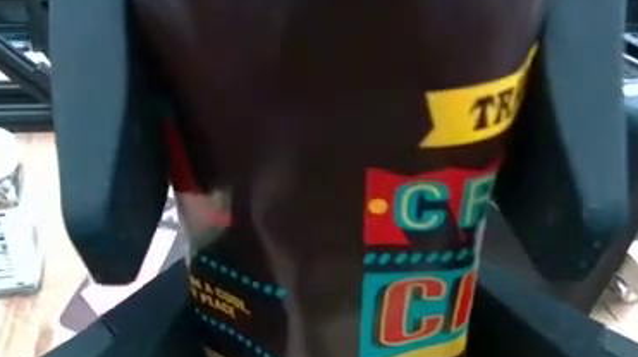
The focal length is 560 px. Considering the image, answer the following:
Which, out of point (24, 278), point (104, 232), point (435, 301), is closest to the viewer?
point (104, 232)

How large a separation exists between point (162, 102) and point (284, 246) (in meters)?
0.021

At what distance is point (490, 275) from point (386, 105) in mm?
53

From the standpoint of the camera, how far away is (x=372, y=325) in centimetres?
7.0

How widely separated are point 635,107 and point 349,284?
319 millimetres

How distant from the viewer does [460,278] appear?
0.229 ft

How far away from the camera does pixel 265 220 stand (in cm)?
6.3

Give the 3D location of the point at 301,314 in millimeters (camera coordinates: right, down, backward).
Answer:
(-2, 17, -69)

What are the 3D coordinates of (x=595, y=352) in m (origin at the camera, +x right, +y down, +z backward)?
(0.034, 0.021, -0.070)

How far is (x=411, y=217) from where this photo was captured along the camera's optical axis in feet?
0.202

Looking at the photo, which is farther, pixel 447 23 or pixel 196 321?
pixel 196 321

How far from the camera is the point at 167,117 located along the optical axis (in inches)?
2.41

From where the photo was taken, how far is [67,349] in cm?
6.4

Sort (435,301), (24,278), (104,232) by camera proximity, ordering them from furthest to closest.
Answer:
(24,278) > (435,301) > (104,232)

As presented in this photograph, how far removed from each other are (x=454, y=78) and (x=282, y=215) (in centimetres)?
2.3

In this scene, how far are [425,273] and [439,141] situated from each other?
18 mm

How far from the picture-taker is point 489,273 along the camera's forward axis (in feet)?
0.315

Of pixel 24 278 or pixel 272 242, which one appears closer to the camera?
pixel 272 242

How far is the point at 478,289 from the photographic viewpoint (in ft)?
0.302

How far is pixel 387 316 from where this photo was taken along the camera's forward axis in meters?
0.070

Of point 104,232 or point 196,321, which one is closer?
point 104,232

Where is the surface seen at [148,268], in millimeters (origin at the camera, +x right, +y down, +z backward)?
(-118, 63, -378)
